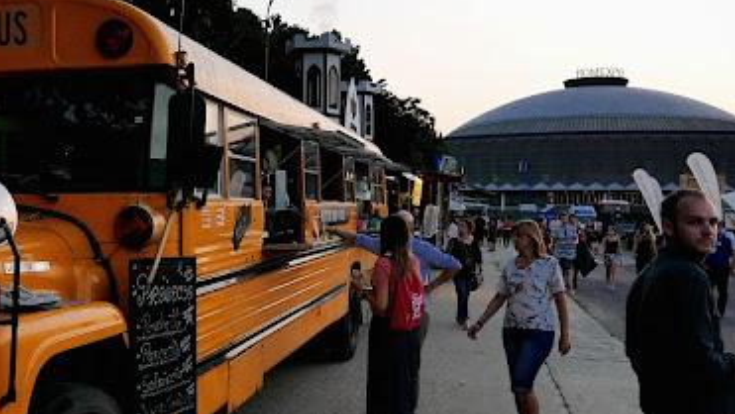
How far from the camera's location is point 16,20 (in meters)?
3.46

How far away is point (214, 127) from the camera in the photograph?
4.39m

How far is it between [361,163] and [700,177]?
15.9 feet

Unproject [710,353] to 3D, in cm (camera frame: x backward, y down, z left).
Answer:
(-282, 50, -117)

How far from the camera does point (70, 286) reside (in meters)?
3.20

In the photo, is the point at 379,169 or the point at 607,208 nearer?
the point at 379,169

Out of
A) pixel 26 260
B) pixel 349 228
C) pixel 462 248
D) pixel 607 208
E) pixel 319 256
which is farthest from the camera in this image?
pixel 607 208

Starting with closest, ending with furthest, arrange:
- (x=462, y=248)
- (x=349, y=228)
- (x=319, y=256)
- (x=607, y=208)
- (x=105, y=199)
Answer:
1. (x=105, y=199)
2. (x=319, y=256)
3. (x=349, y=228)
4. (x=462, y=248)
5. (x=607, y=208)

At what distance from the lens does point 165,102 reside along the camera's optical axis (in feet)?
11.8

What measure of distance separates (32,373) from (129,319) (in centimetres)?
83

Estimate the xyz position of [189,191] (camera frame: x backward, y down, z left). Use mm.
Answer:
(-3517, -73, 818)

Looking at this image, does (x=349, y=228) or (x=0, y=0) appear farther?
(x=349, y=228)

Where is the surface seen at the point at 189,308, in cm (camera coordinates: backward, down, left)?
(-369, 49, 86)

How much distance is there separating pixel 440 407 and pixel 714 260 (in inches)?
244

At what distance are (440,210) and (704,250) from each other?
71.7 feet

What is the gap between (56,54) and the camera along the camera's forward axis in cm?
345

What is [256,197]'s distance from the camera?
5093 millimetres

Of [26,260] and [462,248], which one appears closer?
[26,260]

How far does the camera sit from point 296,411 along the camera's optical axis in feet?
20.6

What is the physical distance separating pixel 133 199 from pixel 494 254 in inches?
1183

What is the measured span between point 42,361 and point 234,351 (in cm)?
212

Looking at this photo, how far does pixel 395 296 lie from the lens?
4.96 meters

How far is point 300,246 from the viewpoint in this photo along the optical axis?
581 cm
